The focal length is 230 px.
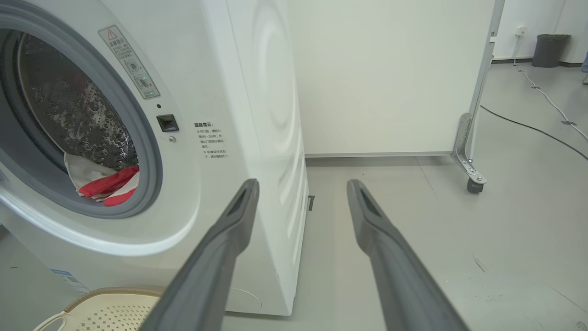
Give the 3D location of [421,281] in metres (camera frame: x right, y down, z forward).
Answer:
(0.036, 0.028, 0.062)

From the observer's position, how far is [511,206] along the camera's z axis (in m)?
0.705

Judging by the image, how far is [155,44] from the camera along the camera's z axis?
21.6 cm

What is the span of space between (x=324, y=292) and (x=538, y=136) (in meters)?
1.348

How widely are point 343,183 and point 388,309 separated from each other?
88.4cm

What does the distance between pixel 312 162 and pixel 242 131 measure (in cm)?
84.7

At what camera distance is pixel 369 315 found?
503mm

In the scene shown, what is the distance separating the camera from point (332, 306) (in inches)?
20.86

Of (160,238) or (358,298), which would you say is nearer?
(160,238)

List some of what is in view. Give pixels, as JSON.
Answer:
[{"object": "cable", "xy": [533, 126]}, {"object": "dark bin", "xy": [551, 49]}]

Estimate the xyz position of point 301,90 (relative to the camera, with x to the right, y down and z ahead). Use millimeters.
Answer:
(33, -328, 826)

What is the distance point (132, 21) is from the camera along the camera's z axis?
208mm

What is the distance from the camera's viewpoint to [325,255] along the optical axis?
0.653m

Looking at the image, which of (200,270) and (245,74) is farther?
(245,74)

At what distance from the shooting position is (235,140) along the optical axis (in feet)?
0.857

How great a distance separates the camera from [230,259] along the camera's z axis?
0.076 m

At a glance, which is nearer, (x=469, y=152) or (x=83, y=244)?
(x=83, y=244)

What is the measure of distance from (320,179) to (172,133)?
2.423 ft
